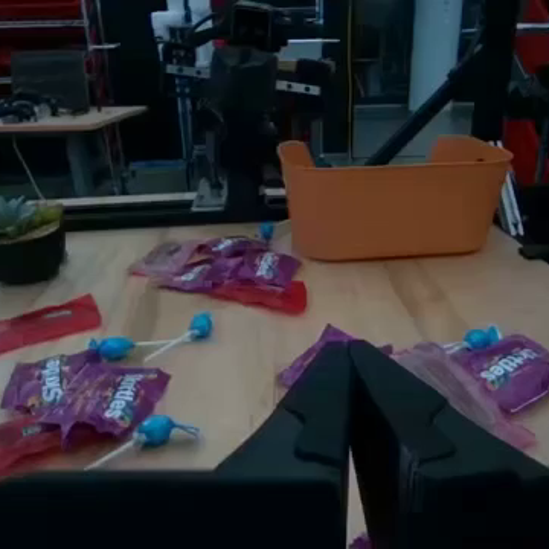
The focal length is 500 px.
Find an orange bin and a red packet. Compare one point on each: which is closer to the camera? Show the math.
Orange bin: pixel (371, 212), depth ~ 56.6 cm
Red packet: pixel (66, 319), depth ~ 48.5 cm
Depths: 48.5 < 56.6
Answer: red packet
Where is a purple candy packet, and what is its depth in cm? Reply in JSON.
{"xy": [110, 401], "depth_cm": 35.4}
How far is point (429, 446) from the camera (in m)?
0.06
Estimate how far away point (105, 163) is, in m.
3.21
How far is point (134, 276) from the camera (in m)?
0.58
